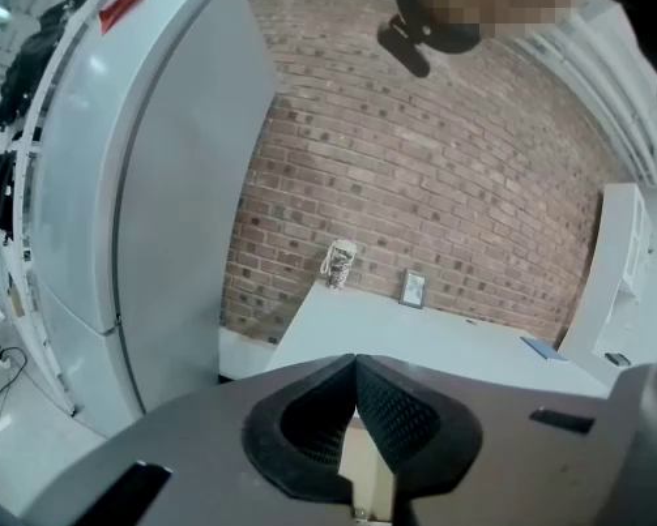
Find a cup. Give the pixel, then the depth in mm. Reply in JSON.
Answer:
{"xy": [337, 264], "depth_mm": 687}

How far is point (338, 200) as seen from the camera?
75.1cm

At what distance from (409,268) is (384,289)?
0.454 ft

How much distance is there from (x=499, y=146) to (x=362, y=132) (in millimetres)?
665

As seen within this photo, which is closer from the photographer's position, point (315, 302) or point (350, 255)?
point (315, 302)

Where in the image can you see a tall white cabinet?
[150,191]

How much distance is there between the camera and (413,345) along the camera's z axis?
47.0 cm

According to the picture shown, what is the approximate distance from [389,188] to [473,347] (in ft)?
2.153

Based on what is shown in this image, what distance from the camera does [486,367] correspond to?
1.340 feet

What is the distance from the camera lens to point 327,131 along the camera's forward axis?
27.51 inches

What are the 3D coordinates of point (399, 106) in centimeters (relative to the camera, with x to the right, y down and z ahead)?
(28.0, -65.5, 65.3)

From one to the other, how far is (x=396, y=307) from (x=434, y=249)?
0.298 meters

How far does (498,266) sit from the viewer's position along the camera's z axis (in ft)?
2.467

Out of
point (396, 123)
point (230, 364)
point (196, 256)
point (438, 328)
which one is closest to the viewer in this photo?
point (196, 256)

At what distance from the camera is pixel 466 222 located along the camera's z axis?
2.387 ft

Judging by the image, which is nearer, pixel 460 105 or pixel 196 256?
pixel 196 256

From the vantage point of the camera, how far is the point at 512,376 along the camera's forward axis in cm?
36.8

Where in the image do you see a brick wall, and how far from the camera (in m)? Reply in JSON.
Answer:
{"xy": [451, 178], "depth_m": 0.697}

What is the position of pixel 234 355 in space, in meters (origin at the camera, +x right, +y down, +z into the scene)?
(-0.465, 0.452, 0.879)

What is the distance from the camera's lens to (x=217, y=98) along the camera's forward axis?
37.8cm
